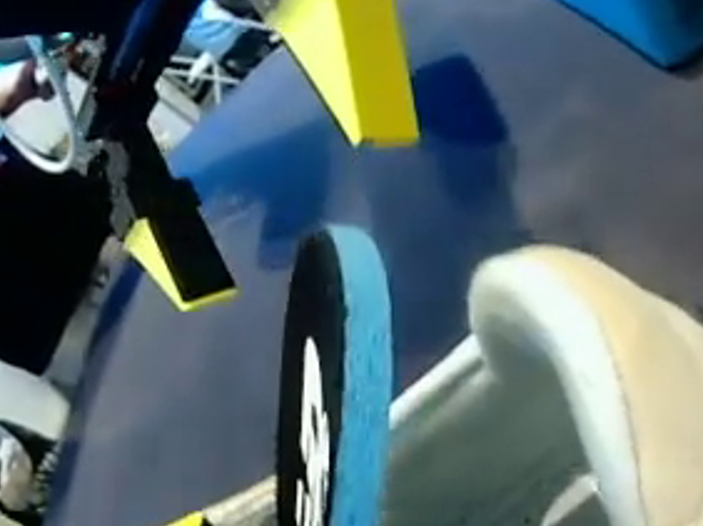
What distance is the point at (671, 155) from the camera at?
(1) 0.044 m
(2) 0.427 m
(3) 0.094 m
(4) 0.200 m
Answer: 4
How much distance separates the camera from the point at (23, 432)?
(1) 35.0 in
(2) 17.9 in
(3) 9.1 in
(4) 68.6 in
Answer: 4
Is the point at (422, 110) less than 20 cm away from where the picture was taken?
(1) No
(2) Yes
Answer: 1
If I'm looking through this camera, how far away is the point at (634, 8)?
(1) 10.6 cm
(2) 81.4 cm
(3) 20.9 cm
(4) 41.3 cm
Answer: 3
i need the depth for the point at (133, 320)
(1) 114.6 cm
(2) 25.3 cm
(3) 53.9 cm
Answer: 3
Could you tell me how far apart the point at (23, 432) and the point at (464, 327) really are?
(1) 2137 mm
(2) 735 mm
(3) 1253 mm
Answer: 1
